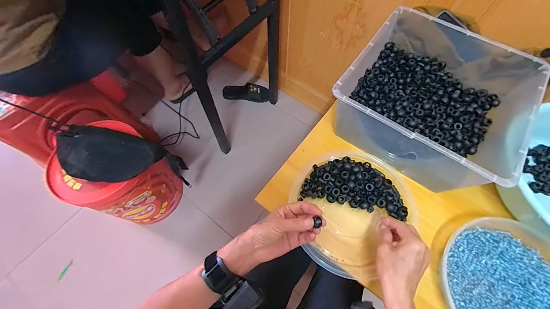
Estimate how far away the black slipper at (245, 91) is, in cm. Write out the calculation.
Edge pixels: (222, 90), (269, 95)
Actual size parallel to the image plane ≈ 23.6 cm
Size in pixels = √((269 - 222)² + (95 - 90)²) = 47 px
Focal length ≈ 240 px
Depth = focal length × actual size / size in pixels = 240 × 23.6 / 47 = 120.5 cm
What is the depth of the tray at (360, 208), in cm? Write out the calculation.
Edge pixels: (322, 155), (416, 226)
Actual size parallel to the image plane ≈ 22.9 cm
Size in pixels = √((416 - 322)² + (226 - 155)²) = 118 px
Depth = focal length × actual size / size in pixels = 240 × 22.9 / 118 = 46.6 cm
